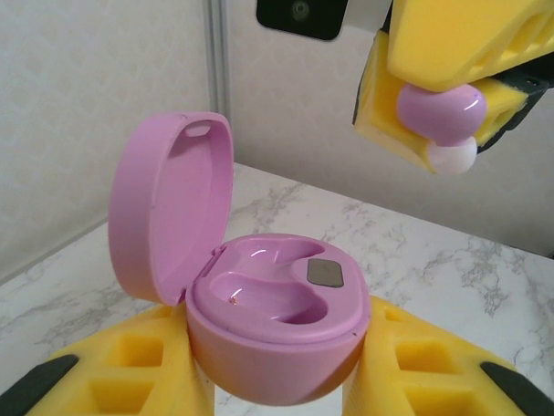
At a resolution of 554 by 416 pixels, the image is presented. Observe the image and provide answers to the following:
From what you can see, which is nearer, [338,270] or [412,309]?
[338,270]

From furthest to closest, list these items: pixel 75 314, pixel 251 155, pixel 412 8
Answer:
pixel 251 155, pixel 75 314, pixel 412 8

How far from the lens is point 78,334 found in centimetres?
42.8

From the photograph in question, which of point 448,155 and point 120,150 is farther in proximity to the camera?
point 120,150

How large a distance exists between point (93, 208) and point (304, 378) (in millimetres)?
655

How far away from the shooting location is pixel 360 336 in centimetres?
6.4

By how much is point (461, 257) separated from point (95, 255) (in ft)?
1.90

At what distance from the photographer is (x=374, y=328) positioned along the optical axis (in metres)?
0.07

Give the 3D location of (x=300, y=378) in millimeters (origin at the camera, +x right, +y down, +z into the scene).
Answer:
(4, 30, 62)

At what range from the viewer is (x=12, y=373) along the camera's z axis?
384mm

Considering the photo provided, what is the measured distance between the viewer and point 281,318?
0.07 meters

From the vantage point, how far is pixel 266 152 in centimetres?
85.2

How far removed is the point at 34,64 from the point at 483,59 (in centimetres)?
55.8

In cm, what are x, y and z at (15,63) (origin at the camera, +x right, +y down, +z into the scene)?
(-33.3, -18.4, 44.7)

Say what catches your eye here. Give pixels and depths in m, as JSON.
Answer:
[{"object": "pink charging case", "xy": [277, 307], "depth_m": 0.076}]

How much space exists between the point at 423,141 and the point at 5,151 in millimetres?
554

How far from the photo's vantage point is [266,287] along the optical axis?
0.08 meters

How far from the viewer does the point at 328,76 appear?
689mm
